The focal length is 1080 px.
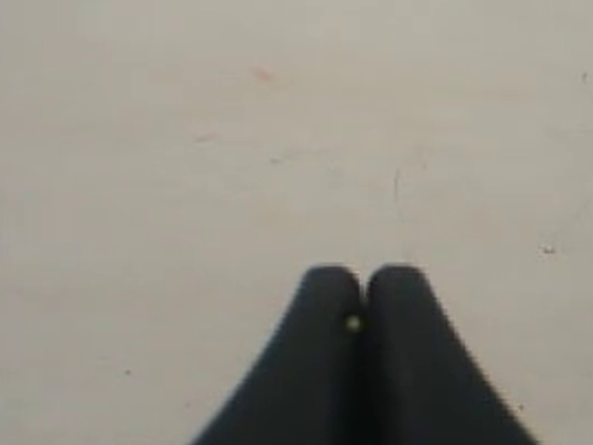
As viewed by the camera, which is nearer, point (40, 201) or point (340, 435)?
point (340, 435)

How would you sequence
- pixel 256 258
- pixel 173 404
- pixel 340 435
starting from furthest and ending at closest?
pixel 256 258 > pixel 173 404 > pixel 340 435

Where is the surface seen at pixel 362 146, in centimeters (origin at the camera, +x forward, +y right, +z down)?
(48.8, 3.0, -3.4)

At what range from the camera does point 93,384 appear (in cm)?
37.4

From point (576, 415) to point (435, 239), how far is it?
0.096m

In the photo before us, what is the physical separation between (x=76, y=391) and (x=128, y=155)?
0.132 metres

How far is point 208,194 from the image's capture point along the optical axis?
456mm

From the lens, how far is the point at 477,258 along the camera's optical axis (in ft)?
1.406

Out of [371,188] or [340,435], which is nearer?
[340,435]

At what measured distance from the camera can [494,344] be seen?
15.46 inches

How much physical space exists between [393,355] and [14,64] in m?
0.465

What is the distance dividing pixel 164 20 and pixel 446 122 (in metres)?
0.168

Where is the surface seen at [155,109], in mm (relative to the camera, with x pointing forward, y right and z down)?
(506, -66, -53)

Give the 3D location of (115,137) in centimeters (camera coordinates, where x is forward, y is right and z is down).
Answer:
(48.6, -8.0, -3.8)

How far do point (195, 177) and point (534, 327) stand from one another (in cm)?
15.5

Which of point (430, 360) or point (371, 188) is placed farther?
point (371, 188)

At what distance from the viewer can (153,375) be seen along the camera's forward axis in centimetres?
37.9

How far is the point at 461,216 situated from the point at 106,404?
6.44 inches

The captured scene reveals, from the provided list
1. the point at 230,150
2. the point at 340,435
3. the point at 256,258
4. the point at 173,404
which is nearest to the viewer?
the point at 340,435

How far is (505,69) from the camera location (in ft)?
1.794

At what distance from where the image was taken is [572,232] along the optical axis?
0.442 m

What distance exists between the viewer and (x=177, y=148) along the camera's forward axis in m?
0.481

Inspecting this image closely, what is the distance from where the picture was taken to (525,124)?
0.507 meters
